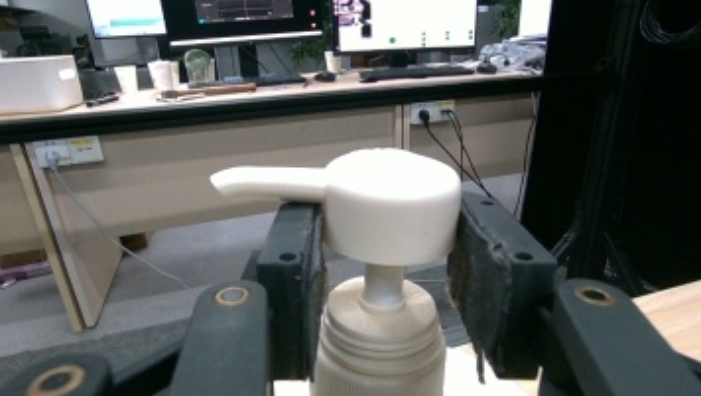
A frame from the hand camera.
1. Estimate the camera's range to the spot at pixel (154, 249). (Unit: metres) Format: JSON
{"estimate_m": 2.01}
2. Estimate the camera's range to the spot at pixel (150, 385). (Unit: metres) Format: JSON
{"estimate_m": 0.07}
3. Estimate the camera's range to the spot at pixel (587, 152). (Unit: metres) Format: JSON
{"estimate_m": 1.28}
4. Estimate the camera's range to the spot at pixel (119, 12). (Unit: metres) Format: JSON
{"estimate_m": 3.32}
